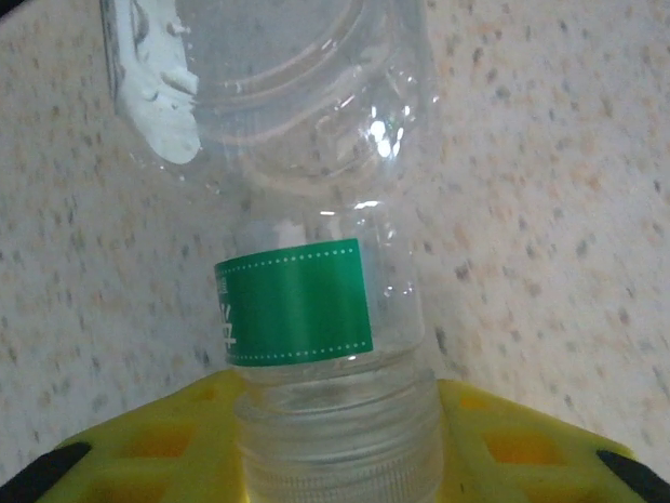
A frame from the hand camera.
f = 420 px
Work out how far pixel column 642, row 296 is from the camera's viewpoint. about 9.9 cm
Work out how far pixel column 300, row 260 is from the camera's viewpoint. about 6.9 cm
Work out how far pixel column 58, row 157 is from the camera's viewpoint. about 13.5 cm
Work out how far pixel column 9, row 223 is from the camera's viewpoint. about 13.3 cm
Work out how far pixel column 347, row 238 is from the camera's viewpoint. about 7.2 cm
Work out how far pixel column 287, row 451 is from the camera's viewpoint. about 6.9 cm
